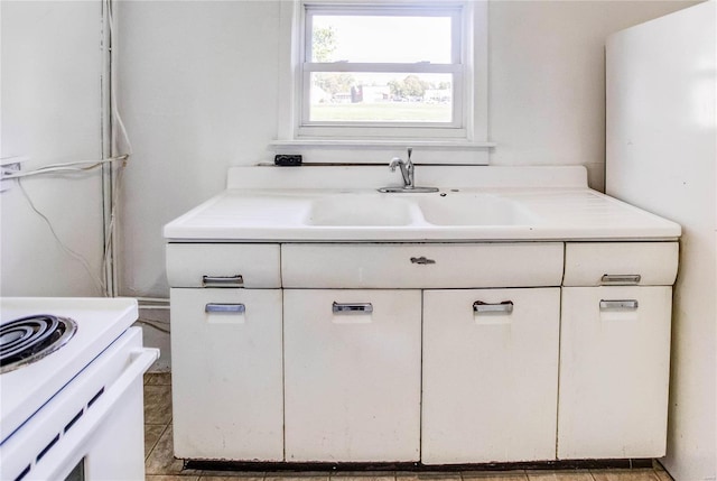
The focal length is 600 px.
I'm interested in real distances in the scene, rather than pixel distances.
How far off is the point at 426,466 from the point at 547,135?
142 cm

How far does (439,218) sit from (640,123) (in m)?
0.78

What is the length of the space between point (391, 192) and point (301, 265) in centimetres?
77

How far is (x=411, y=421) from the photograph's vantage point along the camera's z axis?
1816mm

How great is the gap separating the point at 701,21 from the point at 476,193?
0.95 m

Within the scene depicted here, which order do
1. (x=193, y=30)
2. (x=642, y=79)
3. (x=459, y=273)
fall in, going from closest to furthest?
(x=459, y=273) → (x=642, y=79) → (x=193, y=30)

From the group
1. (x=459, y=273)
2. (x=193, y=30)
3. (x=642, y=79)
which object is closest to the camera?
(x=459, y=273)

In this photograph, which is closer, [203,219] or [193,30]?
[203,219]

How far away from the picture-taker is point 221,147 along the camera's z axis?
2.49 meters

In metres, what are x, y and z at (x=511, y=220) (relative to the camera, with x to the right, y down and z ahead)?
(0.56, -0.07, 2.22)

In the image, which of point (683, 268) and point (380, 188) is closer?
point (683, 268)

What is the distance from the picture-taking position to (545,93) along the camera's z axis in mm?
2482

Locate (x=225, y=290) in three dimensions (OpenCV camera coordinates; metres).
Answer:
(-0.39, 0.15, 1.76)

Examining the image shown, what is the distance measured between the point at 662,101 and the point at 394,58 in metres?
1.11

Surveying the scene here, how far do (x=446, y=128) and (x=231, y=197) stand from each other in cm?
97

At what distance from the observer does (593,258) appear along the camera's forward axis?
176cm

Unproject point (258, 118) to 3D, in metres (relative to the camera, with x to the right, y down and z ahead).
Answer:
(-0.41, -0.50, 2.48)

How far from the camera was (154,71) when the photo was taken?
8.05 feet

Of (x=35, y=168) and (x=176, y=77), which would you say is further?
(x=176, y=77)

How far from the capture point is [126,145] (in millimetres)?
2465

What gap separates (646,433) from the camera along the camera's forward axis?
1836 millimetres

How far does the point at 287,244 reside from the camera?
1.72m

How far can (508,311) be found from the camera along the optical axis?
1.78 meters
